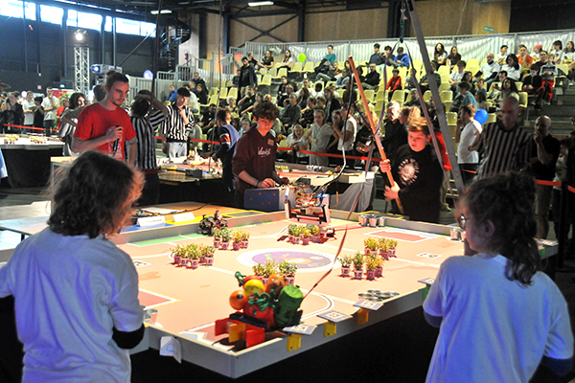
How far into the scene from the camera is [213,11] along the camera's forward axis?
2306 centimetres

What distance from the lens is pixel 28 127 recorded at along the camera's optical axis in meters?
13.8

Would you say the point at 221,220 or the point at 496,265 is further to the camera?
the point at 221,220

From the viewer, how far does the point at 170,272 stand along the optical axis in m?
2.61

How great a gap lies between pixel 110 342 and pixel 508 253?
1.15 metres

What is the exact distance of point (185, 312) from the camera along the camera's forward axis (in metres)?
2.08

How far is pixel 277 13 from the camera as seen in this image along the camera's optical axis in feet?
69.1

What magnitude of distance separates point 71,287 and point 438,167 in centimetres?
326

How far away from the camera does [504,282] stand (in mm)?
1553

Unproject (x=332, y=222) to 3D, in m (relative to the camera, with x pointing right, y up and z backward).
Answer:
(0.33, -0.23, -4.04)

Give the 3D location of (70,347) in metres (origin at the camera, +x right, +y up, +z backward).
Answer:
(-0.59, -0.42, -1.49)

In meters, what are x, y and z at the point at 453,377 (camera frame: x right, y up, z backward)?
(0.49, -0.54, -1.61)

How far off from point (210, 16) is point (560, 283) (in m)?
20.9

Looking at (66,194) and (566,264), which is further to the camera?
(566,264)

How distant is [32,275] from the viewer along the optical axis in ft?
4.97

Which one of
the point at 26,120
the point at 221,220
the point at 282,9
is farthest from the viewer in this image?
the point at 282,9

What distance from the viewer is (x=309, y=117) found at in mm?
11836

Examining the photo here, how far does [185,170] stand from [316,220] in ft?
10.8

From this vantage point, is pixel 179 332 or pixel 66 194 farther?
pixel 179 332

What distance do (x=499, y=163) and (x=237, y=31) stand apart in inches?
745

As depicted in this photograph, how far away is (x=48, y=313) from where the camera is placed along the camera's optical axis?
1.50 m

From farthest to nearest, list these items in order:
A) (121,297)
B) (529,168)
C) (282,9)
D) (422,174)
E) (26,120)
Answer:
(282,9) → (26,120) → (529,168) → (422,174) → (121,297)

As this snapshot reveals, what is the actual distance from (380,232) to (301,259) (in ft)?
3.38
